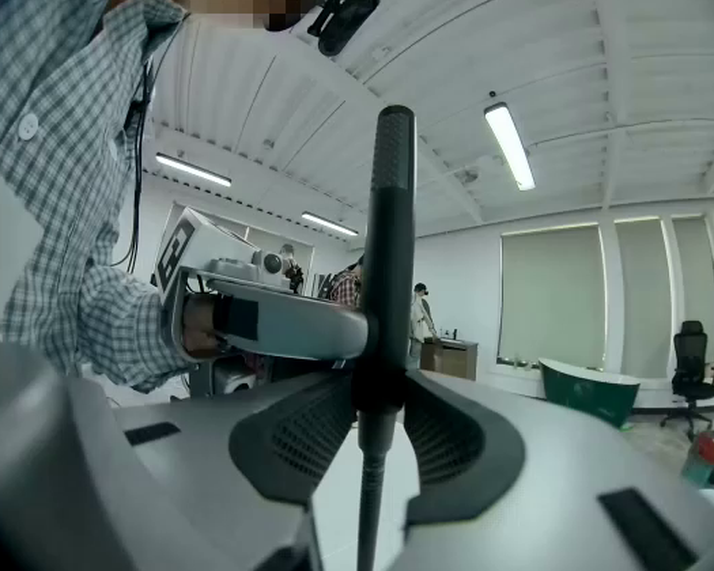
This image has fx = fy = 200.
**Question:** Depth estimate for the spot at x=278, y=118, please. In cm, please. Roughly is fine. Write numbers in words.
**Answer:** One hundred ninety-two centimetres

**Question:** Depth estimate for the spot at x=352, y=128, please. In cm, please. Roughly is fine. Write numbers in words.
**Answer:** One hundred ninety-nine centimetres

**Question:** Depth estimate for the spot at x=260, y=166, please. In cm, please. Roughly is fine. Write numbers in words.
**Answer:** Two hundred ninety centimetres

